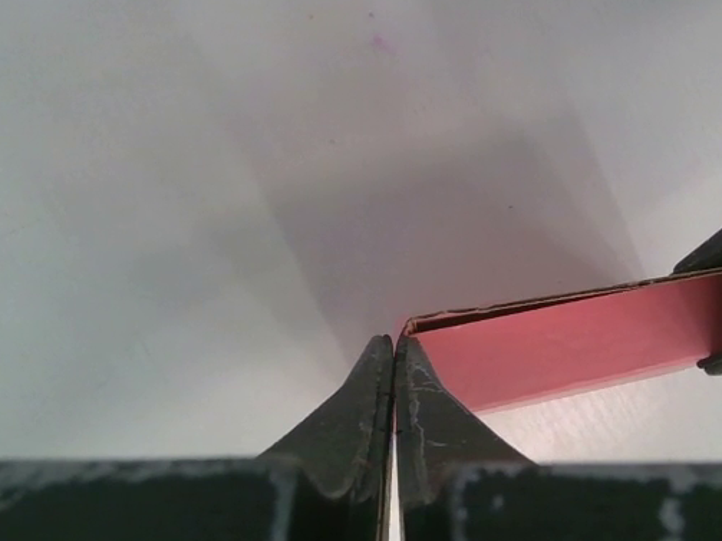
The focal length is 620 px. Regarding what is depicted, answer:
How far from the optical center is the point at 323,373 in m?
0.239

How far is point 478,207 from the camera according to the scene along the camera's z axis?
0.820 feet

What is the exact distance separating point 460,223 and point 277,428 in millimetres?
107

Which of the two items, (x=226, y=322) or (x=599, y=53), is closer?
(x=226, y=322)

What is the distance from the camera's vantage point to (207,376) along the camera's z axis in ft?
0.762

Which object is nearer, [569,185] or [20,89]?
[20,89]

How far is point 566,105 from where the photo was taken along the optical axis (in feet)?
0.844

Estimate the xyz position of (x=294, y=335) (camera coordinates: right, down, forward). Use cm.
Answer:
(-2.5, 2.5, 23.8)

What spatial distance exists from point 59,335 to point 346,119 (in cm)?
13.2

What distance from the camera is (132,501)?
0.033 meters

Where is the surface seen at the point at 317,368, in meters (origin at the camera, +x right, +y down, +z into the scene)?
(-0.016, 0.038, 0.238)

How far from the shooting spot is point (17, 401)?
0.732 ft

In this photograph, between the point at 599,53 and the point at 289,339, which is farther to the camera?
the point at 599,53

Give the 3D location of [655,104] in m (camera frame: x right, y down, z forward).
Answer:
(0.130, -0.073, 0.263)

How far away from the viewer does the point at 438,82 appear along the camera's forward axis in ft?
0.820

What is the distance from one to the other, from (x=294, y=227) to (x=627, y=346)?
0.422 ft

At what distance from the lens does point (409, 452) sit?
0.267 ft

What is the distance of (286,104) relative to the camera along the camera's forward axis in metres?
0.241

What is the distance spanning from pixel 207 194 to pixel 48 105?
6.4 cm

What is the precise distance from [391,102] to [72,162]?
0.121 metres

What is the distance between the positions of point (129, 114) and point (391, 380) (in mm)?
169
